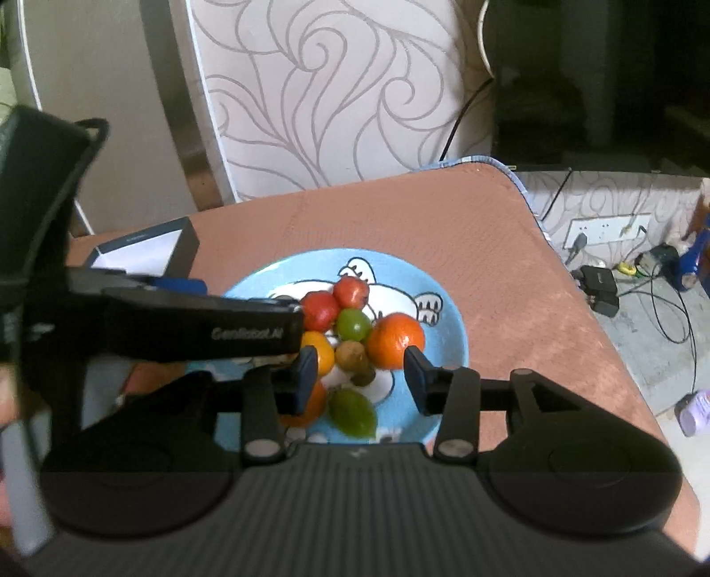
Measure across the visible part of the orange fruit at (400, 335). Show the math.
Actual size ≈ 4.2 cm
Edge pixels: (370, 360), (418, 321)
Size in the image = √((418 - 370)² + (360 - 321)²) = 62 px
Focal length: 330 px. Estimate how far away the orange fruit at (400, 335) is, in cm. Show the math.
Distance = focal length · actual size / size in the image = 330 · 4.2 / 62 = 22.4 cm
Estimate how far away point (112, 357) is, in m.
0.086
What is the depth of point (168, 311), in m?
0.095
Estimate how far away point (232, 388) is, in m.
0.085
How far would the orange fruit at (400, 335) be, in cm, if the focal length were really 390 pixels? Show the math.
Distance = focal length · actual size / size in the image = 390 · 4.2 / 62 = 26.4 cm
